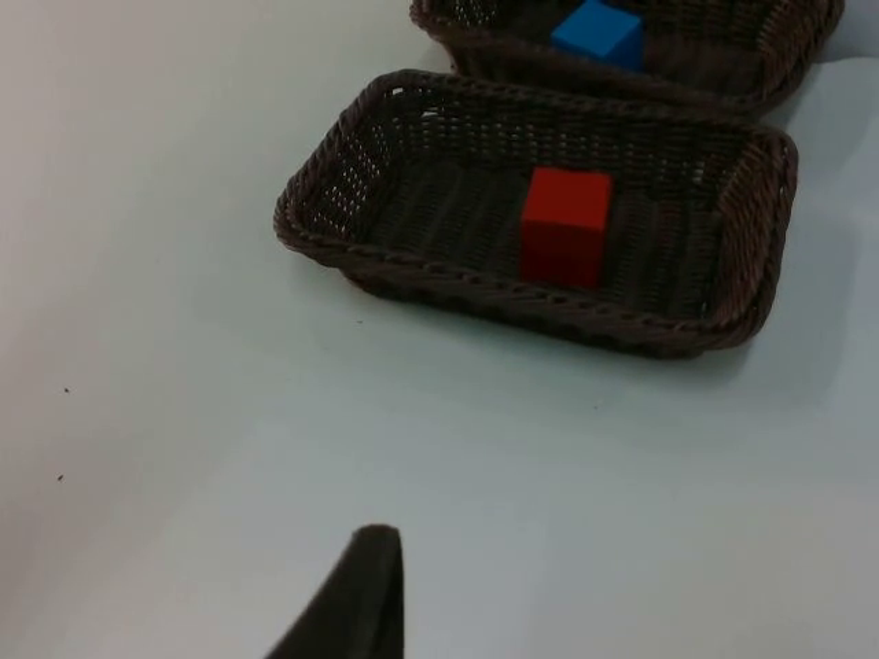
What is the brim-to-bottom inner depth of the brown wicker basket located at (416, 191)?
5 cm
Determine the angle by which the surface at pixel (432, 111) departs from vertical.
22 deg
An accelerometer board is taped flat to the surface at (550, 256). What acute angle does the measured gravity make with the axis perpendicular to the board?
89 deg
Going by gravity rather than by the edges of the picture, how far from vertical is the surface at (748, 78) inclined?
87 deg
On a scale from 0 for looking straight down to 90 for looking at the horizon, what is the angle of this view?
42 deg
